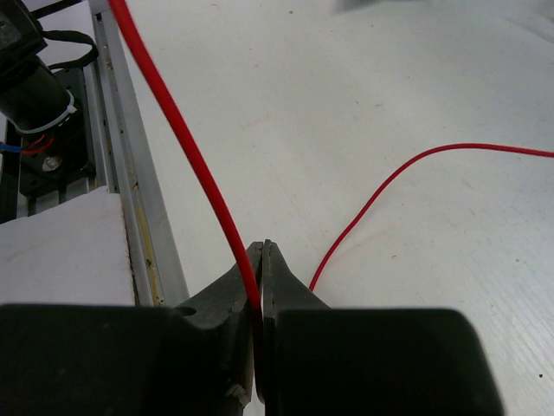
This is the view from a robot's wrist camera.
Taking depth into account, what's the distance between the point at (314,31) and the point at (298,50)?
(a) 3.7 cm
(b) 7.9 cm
a
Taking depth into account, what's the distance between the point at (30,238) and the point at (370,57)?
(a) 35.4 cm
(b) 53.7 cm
a
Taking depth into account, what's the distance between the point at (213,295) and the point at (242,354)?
2.3 cm
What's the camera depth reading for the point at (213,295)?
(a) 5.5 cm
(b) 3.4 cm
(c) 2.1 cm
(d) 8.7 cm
d
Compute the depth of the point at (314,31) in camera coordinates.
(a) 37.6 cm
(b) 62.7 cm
a
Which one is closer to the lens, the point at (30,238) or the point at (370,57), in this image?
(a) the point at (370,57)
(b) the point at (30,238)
b
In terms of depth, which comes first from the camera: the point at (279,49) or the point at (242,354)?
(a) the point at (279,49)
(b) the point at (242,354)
b
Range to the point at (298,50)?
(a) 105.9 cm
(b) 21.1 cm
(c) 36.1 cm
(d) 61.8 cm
c
